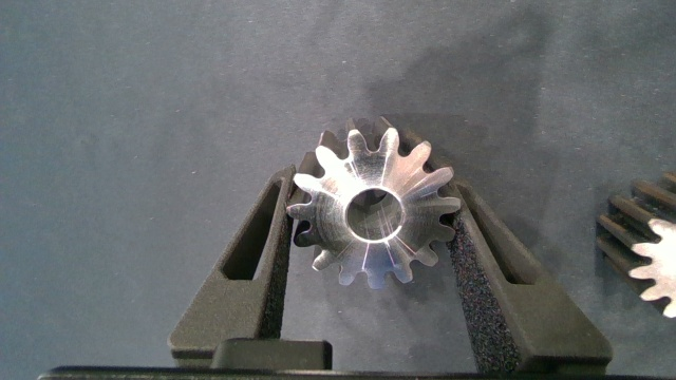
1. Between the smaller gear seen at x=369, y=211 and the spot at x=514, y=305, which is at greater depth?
The smaller gear seen at x=369, y=211 lies farther out.
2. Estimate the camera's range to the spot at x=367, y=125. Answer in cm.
I'd say 13.8 cm.
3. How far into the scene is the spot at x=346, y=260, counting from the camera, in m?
Depth: 0.100 m.
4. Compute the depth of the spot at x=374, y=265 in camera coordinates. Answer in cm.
About 10.0 cm.
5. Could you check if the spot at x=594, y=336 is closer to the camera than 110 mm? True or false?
true
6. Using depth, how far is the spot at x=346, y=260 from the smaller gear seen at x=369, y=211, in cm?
It comes to 1.8 cm.
